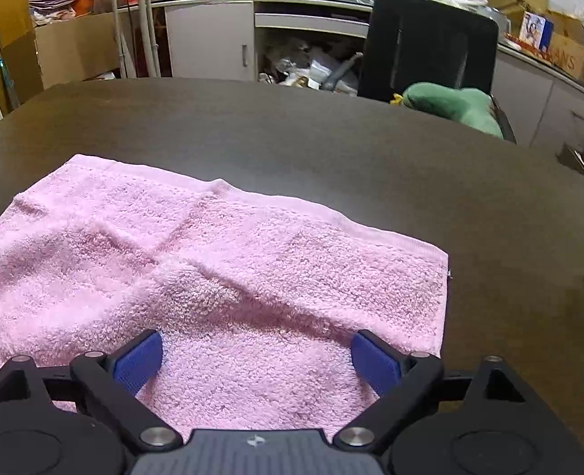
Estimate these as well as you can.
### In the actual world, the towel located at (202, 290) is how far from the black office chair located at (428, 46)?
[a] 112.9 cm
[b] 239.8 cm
[a]

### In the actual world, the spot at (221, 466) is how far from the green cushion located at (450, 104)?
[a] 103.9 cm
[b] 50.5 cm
[a]

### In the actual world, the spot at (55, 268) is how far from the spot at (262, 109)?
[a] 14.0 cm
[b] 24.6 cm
[b]

